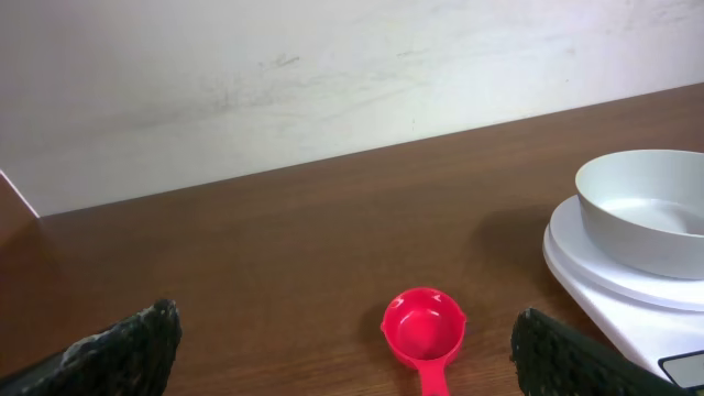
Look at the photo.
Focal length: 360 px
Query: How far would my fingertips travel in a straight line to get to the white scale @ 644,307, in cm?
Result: 25.0 cm in a straight line.
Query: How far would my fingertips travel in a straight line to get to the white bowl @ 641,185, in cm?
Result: 33.1 cm in a straight line.
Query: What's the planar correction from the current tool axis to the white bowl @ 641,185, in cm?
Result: To line the gripper up with the white bowl @ 641,185 in its own frame, it should move 25.1 cm to the right and 5.2 cm down.
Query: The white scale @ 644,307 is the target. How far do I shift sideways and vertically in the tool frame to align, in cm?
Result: Go 19.9 cm to the right and 10.0 cm down.
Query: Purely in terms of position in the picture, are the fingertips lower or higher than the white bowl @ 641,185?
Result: The fingertips are lower in the picture.
